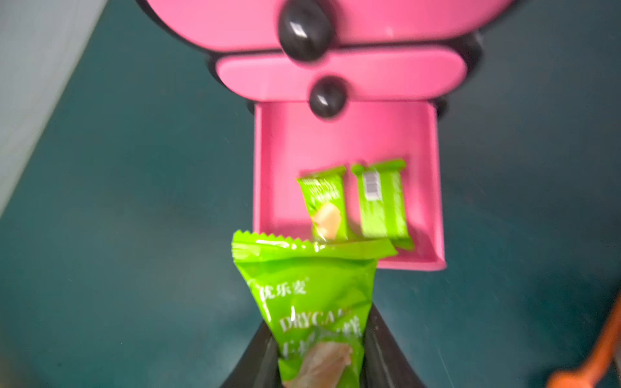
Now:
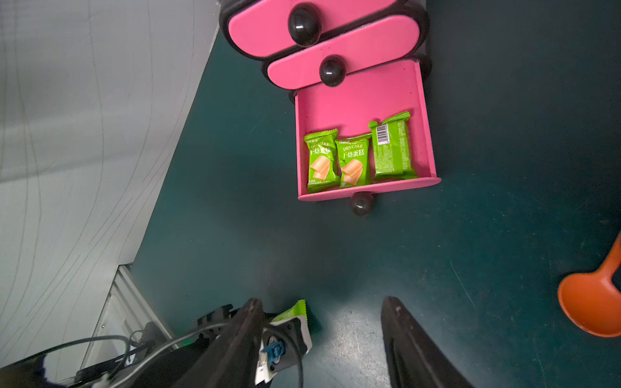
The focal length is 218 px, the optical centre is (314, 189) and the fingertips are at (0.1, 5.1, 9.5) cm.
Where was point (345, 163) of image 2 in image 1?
[316, 210]
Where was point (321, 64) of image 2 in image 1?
[313, 82]
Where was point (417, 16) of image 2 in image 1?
[468, 58]
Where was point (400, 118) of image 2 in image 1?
[394, 167]
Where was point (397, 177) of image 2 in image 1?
[389, 241]
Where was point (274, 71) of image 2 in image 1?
[230, 73]
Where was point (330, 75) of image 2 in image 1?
[326, 105]
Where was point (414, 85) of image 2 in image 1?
[425, 133]
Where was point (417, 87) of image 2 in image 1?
[428, 136]
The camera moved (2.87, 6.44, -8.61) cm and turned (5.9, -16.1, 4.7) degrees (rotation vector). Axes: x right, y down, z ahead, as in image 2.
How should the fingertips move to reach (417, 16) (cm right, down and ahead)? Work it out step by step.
Match in image 1: (468, 58)
Lens distortion: small
Without the rotation = (468, 58) rotated by (-5.9, 16.1, -4.7) degrees = (555, 39)
Shift in x = 555 − 417 = 138 px
Pixels from centre = 555 − 314 = 241 px
Depth = (focal length × move right − pixels from centre × move ahead) / shift = (218 × 2.87 − 241 × (-8.61)) / 138 = (625.66 − (-2075.01)) / 138 = 2700.67 / 138 = 19.6 cm
Right of the camera ≈ 9.2 cm
Down from the camera ≈ -14.6 cm
From the fingertips = (right, down, depth) − fingertips = (9.2, -14.6, 19.6) − (0.1, 5.1, 9.5) = (9.1, -19.7, 10.1) cm
Between the fingers? no
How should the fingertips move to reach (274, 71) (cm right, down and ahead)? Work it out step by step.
Match in image 1: (230, 73)
Lens distortion: small, but non-square pixels can throw off triangulation
Depth ≈ 23.9 cm
Right of the camera ≈ -4.5 cm
Down from the camera ≈ -12.1 cm
From the fingertips = (right, down, depth) − fingertips = (-4.5, -12.1, 23.9) − (0.1, 5.1, 9.5) = (-4.6, -17.2, 14.4) cm
Between the fingers? no
